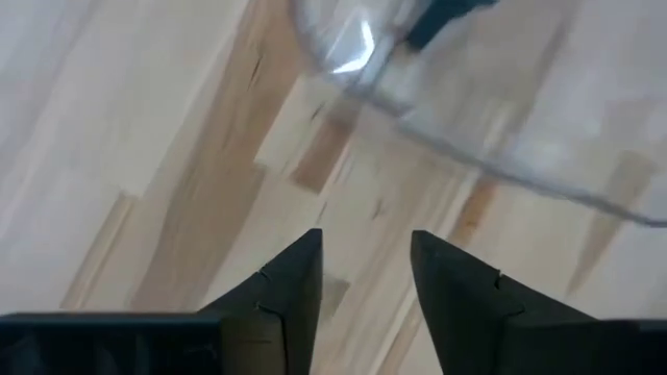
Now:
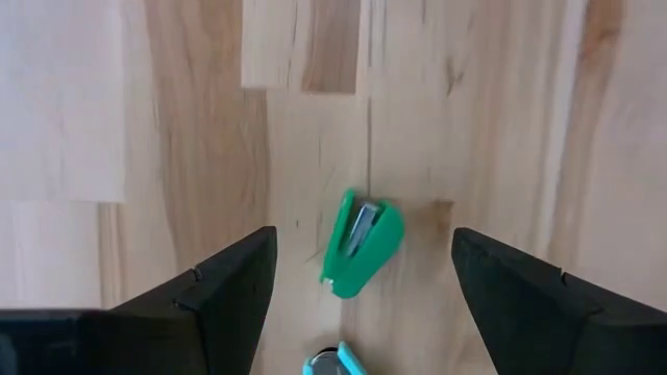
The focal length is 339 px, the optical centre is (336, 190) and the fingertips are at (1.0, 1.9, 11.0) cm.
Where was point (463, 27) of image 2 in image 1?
[396, 184]
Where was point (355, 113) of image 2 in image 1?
[315, 206]
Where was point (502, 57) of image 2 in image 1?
[411, 211]
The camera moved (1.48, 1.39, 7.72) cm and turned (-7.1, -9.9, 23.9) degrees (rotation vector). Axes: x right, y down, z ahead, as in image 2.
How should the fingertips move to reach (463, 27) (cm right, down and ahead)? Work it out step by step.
Same point in image 1: (396, 184)
Lens distortion: small
Corrected for the turn = (396, 184) rotated by (7.1, 9.9, -23.9) degrees = (441, 104)
Shift in y = 104 - 27 = 77 px
Pixels from centre = 104 - 190 = -86 px
Depth = (focal length * move down - pixels from centre * move ahead) / shift = (339 * 1.39 - (-86) * 7.72) / 77 = (471.21 - (-663.92)) / 77 = 1135.13 / 77 = 14.7 cm
Right of the camera = (x - centre x) * depth / focal length = (463 - 336) * 14.7 / 339 = 5.5 cm
Down from the camera = (y - centre y) * depth / focal length = (27 - 190) * 14.7 / 339 = -7.1 cm
From the fingertips = (right, down, depth) - fingertips = (5.5, -7.1, 14.7) - (1.0, 1.9, 11.0) = (4.5, -9.0, 3.7) cm
Would the fingertips close on that exact spot? no
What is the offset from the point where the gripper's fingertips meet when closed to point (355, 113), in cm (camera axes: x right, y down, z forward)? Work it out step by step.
Same point in image 1: (315, 206)
Lens distortion: small
Corrected for the turn = (315, 206) rotated by (7.1, 9.9, -23.9) degrees = (372, 160)
Shift in y = 160 - 113 = 47 px
Pixels from centre = 160 - 190 = -30 px
Depth = (focal length * move down - pixels from centre * move ahead) / shift = (339 * 1.39 - (-30) * 7.72) / 47 = (471.21 - (-231.6)) / 47 = 702.81 / 47 = 15.0 cm
Right of the camera = (x - centre x) * depth / focal length = (355 - 336) * 15.0 / 339 = 0.8 cm
Down from the camera = (y - centre y) * depth / focal length = (113 - 190) * 15.0 / 339 = -3.4 cm
From the fingertips = (right, down, depth) - fingertips = (0.8, -3.4, 15.0) - (1.0, 1.9, 11.0) = (-0.2, -5.3, 4.0) cm
Would the fingertips close on that exact spot? no
